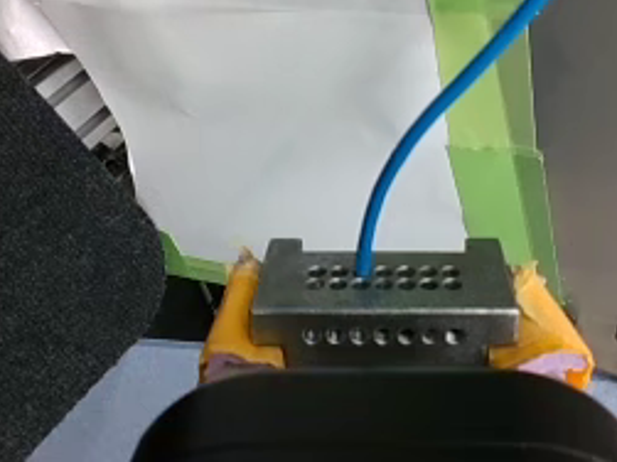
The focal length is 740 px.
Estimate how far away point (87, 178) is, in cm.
48.9
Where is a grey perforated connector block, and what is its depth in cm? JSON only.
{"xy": [421, 315], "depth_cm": 12.7}
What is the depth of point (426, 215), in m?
0.37
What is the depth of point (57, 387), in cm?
46.9
